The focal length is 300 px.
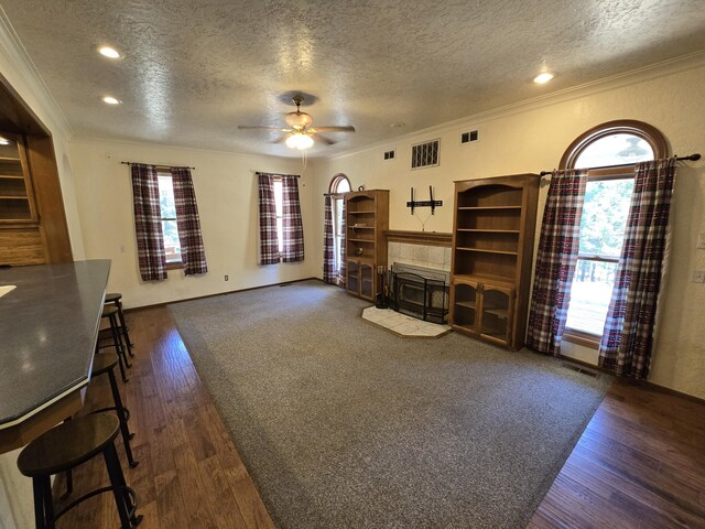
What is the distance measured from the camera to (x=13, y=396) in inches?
30.0

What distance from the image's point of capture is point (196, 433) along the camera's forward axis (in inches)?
84.2

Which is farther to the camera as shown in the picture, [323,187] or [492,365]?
[323,187]

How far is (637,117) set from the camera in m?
2.63

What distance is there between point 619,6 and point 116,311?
470 cm

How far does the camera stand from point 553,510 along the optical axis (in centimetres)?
160

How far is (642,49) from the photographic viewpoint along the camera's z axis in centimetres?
224

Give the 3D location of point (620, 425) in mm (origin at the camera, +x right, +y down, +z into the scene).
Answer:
(2035, 1224, 2250)

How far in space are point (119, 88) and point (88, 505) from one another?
3261mm

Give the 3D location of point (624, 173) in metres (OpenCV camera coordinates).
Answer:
(2.48, -0.83, 2.71)

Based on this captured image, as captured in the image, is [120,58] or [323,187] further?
[323,187]

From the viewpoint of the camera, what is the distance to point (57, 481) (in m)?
1.75

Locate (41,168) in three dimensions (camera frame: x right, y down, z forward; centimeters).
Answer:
(-324, -100, 309)

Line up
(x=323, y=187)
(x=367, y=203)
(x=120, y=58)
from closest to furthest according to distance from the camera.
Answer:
(x=120, y=58), (x=367, y=203), (x=323, y=187)

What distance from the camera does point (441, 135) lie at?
4.17 meters

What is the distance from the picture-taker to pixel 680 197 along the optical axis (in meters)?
2.48

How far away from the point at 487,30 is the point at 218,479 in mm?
3287

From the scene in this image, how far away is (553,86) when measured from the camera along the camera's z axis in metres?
2.88

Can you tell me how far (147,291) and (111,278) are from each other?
529 mm

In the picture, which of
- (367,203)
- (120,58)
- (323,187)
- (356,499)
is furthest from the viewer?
(323,187)

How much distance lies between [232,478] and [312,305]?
3.39 metres

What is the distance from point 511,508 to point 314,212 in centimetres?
616

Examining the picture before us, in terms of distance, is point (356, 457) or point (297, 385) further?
point (297, 385)
